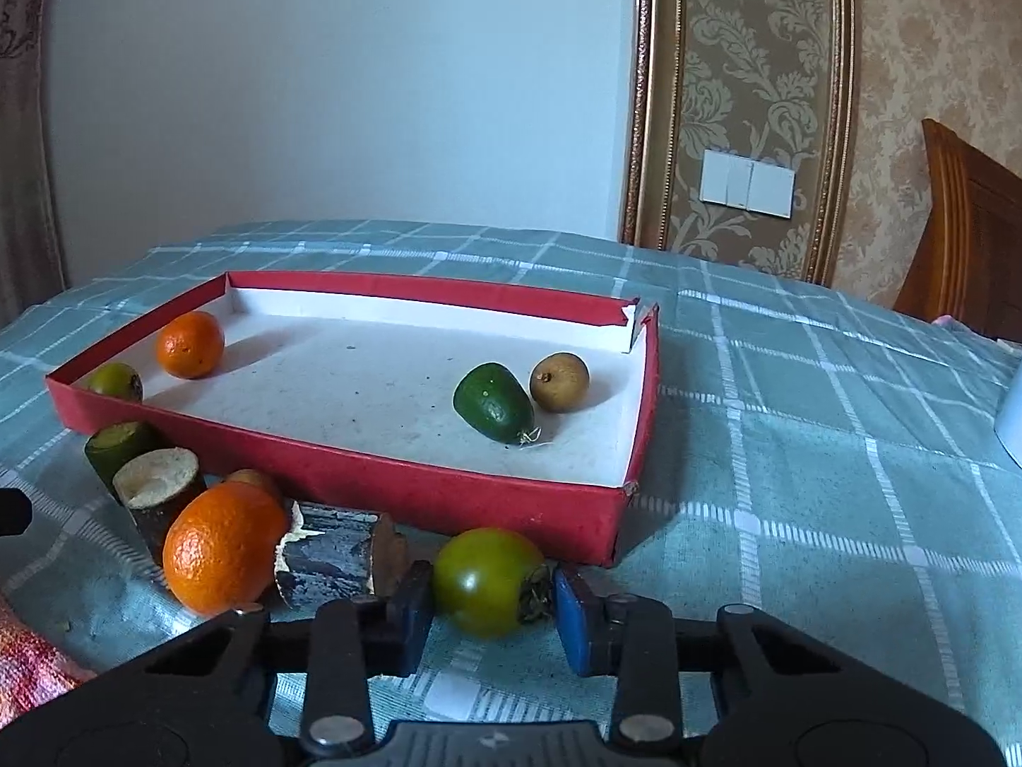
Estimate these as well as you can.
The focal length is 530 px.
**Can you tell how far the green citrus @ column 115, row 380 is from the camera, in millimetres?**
~225 mm

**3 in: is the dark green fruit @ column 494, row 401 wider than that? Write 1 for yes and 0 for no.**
0

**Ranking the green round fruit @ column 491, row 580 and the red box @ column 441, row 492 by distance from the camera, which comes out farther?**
The red box

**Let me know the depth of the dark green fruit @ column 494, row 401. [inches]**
~9.0 in

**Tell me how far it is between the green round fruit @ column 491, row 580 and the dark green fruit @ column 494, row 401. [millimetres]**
~107 mm

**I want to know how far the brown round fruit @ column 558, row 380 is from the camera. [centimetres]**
~25.0 cm

